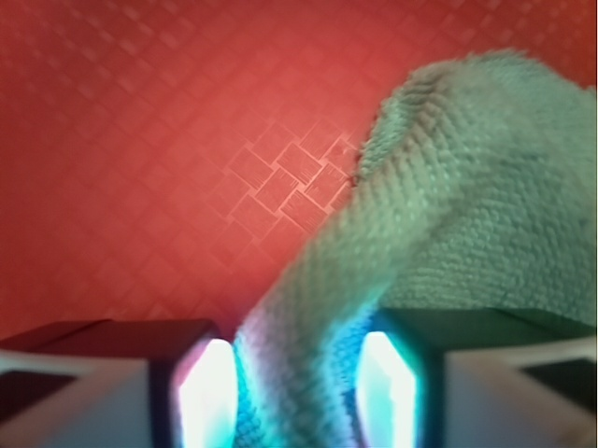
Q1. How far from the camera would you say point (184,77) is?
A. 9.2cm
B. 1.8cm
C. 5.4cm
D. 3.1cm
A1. A

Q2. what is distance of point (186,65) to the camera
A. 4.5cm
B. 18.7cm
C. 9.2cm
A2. C

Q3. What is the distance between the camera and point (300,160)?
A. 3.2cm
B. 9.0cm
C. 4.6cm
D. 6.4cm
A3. B

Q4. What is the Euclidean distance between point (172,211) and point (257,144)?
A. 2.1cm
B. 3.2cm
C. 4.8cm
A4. B

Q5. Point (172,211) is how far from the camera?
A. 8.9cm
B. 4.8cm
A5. A

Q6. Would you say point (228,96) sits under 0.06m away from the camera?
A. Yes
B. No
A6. B

